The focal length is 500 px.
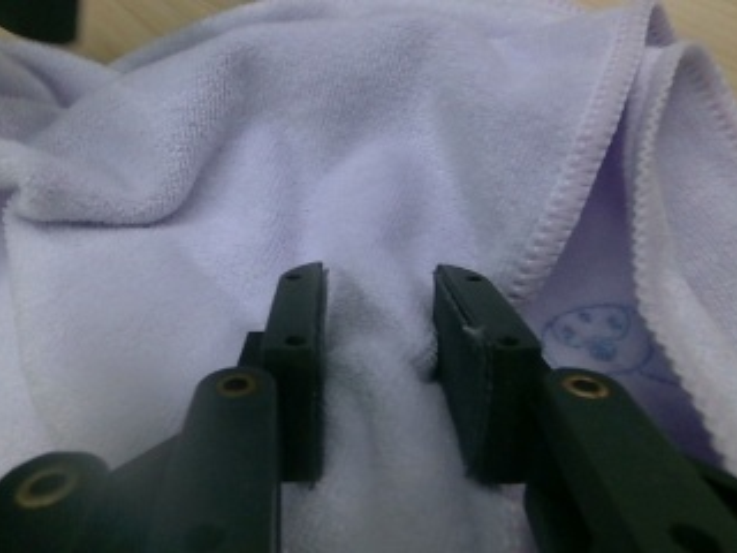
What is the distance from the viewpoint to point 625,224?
0.12 m

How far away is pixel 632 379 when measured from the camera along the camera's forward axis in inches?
4.05

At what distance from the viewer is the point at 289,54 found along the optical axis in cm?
14.4

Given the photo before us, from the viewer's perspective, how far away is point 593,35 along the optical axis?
12.6cm

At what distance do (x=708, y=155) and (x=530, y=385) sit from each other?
91mm

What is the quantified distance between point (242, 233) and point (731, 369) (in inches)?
4.35

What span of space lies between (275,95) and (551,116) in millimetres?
79

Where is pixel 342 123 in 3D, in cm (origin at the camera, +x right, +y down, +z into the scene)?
(-0.8, -4.4, 14.4)

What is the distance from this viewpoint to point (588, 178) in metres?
0.10

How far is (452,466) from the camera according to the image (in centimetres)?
8.5

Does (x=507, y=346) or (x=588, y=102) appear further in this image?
(x=588, y=102)

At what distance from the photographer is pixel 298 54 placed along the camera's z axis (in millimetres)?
143

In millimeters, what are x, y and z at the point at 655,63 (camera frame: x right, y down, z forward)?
(66, -49, 119)

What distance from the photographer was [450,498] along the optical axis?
0.08m

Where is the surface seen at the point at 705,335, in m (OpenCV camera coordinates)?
(0.066, 0.012, 0.102)

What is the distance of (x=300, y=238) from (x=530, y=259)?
0.06 meters

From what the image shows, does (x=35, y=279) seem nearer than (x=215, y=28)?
Yes

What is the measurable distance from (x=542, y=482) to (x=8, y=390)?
115 millimetres

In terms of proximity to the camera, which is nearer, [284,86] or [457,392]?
[457,392]

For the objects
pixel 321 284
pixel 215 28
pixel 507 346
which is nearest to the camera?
pixel 507 346

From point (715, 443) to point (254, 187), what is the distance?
118 mm

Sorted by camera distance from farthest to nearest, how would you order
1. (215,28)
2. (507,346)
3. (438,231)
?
(215,28), (438,231), (507,346)

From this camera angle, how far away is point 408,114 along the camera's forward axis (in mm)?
139
